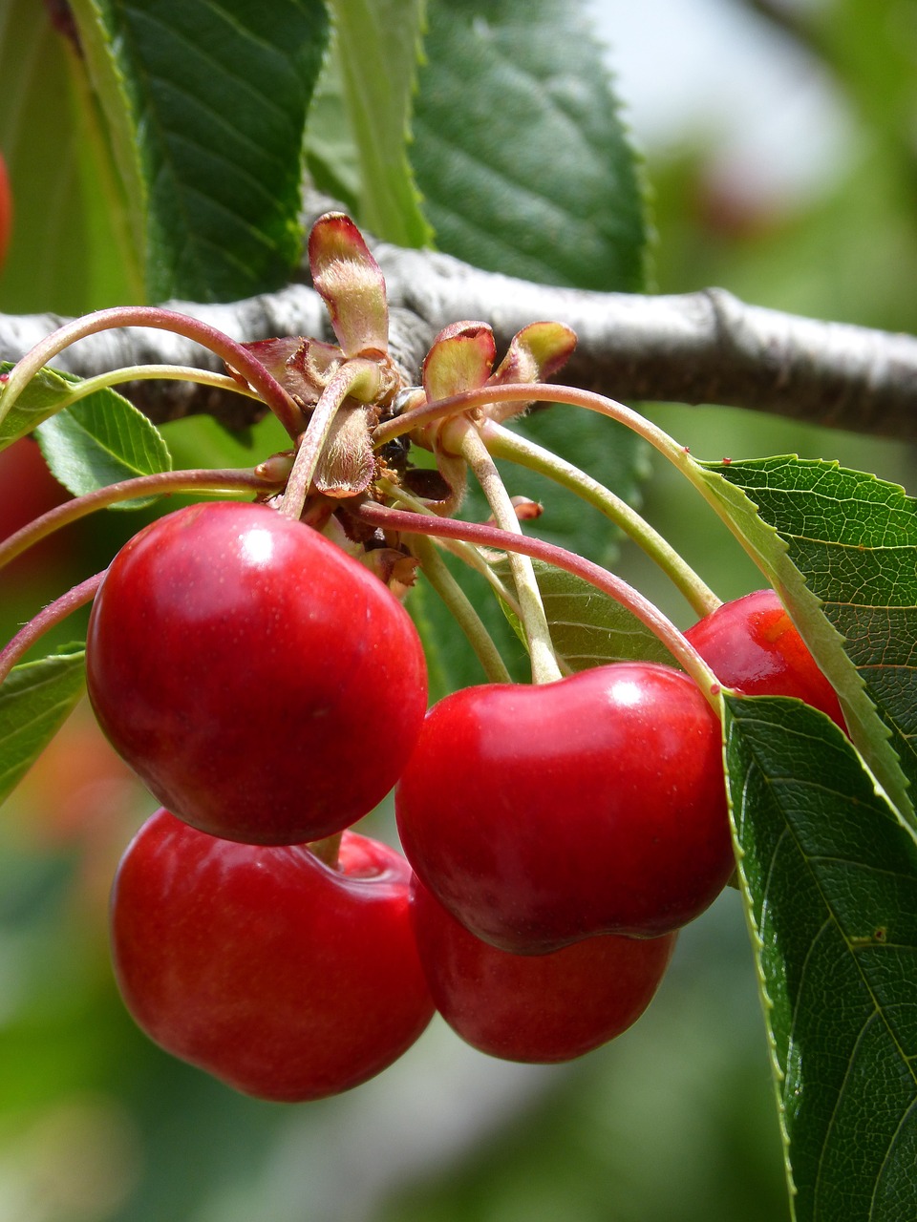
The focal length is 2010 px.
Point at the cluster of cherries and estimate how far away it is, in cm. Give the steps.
Pixel: (479, 814)
Edge pixels: (112, 741), (729, 875)
Apparent span = √((729 - 112)² + (875 - 741)²) = 631 px
Physical span ≈ 4.3 cm
Depth = focal length × physical span / apparent span = 2010 × 4.3 / 631 = 13.7 cm
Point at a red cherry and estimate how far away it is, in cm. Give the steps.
Pixel: (253, 675)
Edge pixels: (126, 545), (378, 802)
Apparent span = √((378 - 126)² + (802 - 545)²) = 360 px
Physical span ≈ 2.3 cm
Depth = focal length × physical span / apparent span = 2010 × 2.3 / 360 = 12.8 cm
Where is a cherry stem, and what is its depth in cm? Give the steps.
Pixel: (568, 567)
Edge pixels: (367, 501), (719, 684)
Apparent span = √((719 - 367)² + (684 - 501)²) = 397 px
Physical span ≈ 2.8 cm
Depth = focal length × physical span / apparent span = 2010 × 2.8 / 397 = 14.2 cm
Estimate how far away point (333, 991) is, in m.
0.157
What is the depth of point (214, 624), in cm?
12.8
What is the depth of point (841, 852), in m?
0.137
